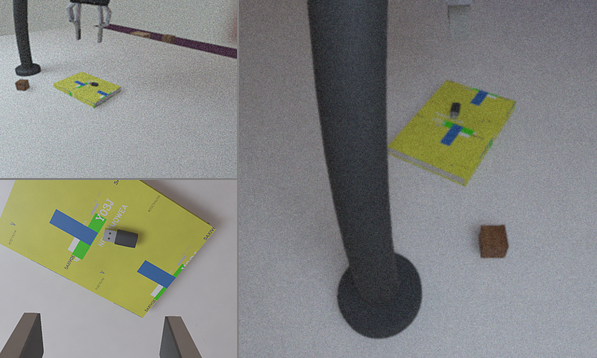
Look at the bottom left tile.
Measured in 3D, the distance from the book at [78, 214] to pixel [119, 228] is 0.04 m.
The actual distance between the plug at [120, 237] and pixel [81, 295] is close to 0.10 m.
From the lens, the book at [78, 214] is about 0.23 m away.
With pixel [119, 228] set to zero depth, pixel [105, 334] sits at 0.08 m.
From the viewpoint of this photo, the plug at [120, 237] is 0.23 m away.
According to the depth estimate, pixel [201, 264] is 0.27 m from the camera.
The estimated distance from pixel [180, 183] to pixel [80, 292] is 0.16 m.
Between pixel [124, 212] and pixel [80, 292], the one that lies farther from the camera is pixel [80, 292].
